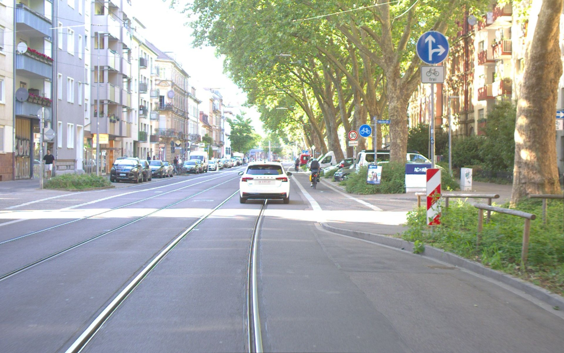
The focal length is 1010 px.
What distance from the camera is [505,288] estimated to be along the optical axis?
1295cm

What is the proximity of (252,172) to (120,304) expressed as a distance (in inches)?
911

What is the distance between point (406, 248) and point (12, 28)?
43.6 metres

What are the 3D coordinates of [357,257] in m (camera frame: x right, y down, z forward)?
(1.21, 1.29, 16.15)

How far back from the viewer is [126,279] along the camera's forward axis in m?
12.7

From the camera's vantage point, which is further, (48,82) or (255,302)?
(48,82)

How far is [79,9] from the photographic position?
243 feet

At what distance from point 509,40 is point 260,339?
215 feet

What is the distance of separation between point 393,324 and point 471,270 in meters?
5.82

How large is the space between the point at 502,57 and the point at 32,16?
38.3 meters

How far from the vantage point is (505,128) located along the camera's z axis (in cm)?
6387

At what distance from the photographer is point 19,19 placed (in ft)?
191

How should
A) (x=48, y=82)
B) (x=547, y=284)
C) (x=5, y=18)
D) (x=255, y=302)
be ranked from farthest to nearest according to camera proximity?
(x=48, y=82) > (x=5, y=18) > (x=547, y=284) > (x=255, y=302)

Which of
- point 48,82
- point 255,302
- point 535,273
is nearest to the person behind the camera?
point 255,302

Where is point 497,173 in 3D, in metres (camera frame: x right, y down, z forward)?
(13.37, -0.15, 62.56)

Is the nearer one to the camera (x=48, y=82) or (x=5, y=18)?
(x=5, y=18)

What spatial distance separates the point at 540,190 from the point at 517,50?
166 ft

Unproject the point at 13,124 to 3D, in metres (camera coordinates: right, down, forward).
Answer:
(-15.29, -2.93, 57.27)

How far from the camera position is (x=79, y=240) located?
61.7 ft

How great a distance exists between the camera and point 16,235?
19.9 meters

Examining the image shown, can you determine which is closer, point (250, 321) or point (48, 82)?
point (250, 321)

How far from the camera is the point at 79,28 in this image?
74.2 m

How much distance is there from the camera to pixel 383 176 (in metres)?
46.9
